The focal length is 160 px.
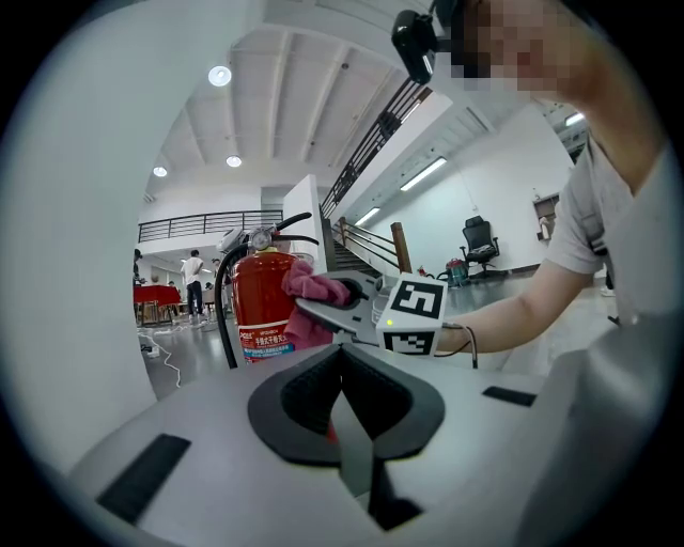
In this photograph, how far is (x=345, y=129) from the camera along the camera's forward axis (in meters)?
4.896

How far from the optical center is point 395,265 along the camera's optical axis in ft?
9.481

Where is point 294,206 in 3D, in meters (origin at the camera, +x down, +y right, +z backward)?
(-1.340, -0.975, -3.188)

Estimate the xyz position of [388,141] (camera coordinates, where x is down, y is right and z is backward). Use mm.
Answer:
(-2328, 857, -2391)

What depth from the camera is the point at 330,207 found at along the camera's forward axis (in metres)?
5.664

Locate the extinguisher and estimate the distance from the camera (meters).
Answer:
(260, 316), 0.212 meters

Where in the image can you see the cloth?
(309, 330)

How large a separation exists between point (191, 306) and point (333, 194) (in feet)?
17.386

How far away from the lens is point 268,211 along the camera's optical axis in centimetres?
565.6

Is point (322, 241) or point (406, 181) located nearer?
point (322, 241)

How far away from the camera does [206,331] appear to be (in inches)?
63.74

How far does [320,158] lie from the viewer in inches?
245.76

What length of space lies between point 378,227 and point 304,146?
438.3cm

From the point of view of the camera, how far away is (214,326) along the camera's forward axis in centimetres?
191.0

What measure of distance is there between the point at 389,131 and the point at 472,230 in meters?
2.548

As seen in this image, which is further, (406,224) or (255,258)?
(406,224)

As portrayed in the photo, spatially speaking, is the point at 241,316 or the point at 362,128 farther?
the point at 362,128

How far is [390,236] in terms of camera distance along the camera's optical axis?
464.0cm

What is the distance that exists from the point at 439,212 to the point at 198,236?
7.187 metres
